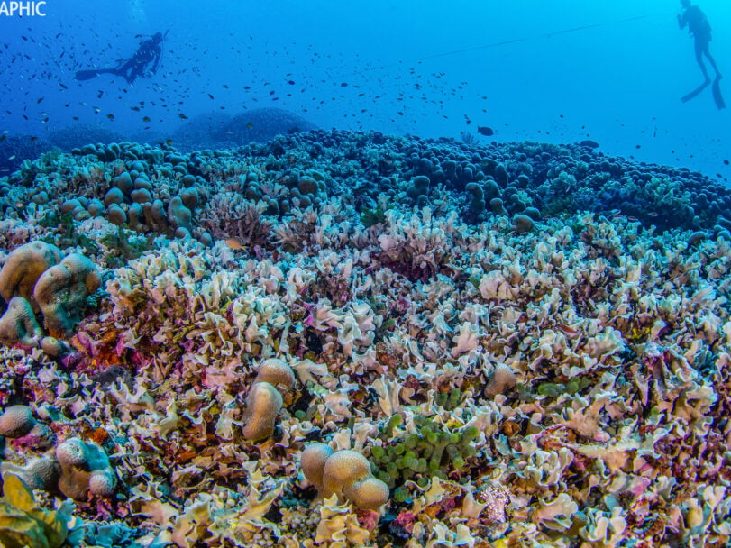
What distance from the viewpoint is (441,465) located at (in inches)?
102

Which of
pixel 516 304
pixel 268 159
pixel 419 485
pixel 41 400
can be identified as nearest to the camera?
pixel 419 485

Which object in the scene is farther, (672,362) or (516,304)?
(516,304)

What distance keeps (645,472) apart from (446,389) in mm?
1251

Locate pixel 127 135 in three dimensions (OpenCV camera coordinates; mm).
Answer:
(-20022, -11635, 35771)

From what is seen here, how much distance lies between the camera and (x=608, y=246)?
614 centimetres

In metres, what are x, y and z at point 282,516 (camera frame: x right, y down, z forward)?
(-0.45, 1.30, 2.32)

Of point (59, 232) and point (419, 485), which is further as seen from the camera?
point (59, 232)

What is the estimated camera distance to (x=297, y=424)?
277cm

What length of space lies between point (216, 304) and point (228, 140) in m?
27.4

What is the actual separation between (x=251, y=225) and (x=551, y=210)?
6357 mm

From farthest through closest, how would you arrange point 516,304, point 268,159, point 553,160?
point 553,160, point 268,159, point 516,304

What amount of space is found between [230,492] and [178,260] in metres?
2.33

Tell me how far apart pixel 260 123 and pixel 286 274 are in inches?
1037

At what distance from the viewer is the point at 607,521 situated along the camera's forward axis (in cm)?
221

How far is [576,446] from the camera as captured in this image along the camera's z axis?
8.65ft

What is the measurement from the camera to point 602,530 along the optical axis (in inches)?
86.4

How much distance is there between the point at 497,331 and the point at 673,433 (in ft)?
4.31

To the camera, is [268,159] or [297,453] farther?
[268,159]

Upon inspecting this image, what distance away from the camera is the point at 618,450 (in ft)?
8.49

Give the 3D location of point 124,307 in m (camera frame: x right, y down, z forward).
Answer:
(-1.99, 0.28, 3.53)

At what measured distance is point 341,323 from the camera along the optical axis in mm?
3527

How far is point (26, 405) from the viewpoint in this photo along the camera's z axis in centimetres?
318
